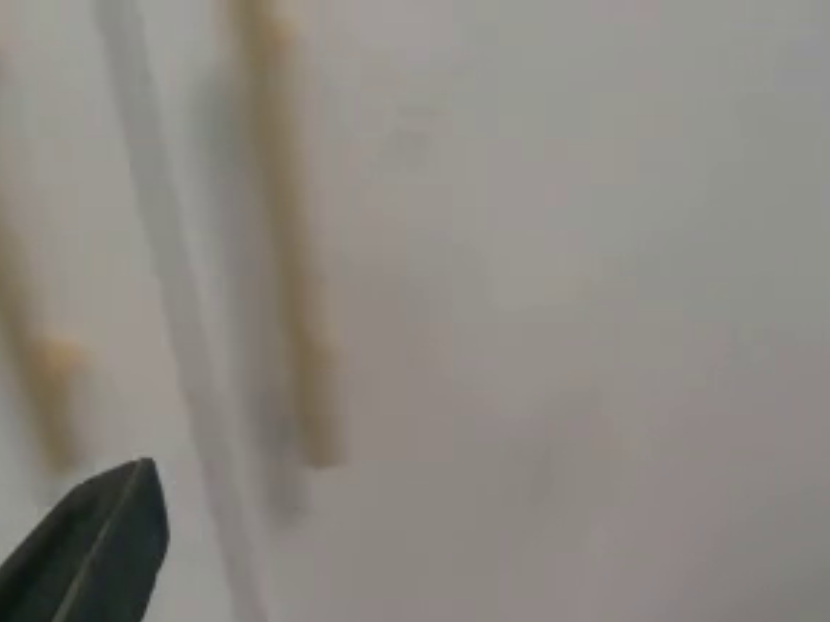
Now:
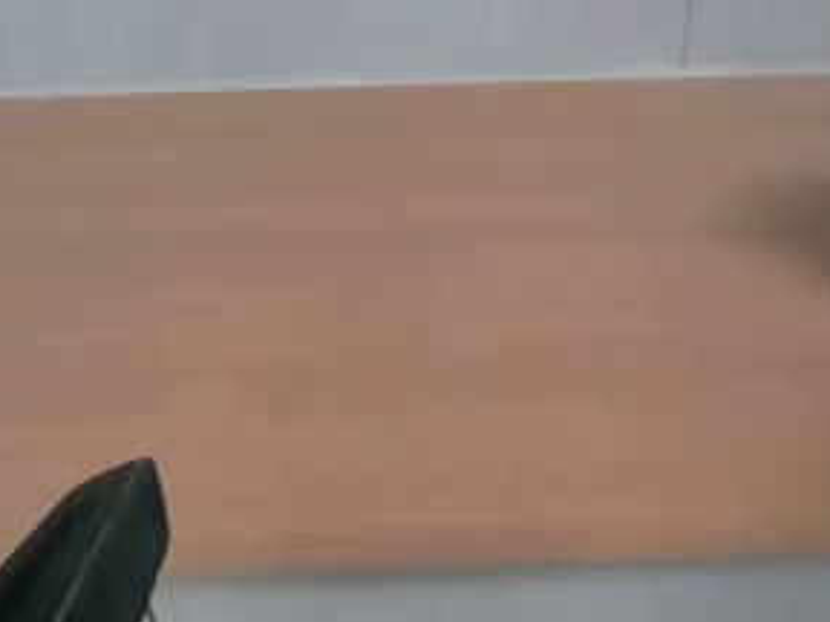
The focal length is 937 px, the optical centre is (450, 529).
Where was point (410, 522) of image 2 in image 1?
out of view
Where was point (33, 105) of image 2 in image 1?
out of view
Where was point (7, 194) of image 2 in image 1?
out of view
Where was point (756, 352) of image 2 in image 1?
out of view
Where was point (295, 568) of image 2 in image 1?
out of view
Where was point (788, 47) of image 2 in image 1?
out of view
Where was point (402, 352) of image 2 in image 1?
out of view
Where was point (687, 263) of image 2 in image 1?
out of view
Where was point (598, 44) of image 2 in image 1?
out of view
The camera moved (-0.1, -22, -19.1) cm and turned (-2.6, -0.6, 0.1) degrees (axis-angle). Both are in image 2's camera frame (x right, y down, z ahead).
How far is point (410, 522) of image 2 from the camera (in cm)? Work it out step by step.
In image 1: out of view, so can't triangulate
Estimated depth: about 34.6 cm
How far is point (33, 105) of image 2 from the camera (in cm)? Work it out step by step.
In image 1: out of view, so can't triangulate
Estimated depth: about 76.1 cm
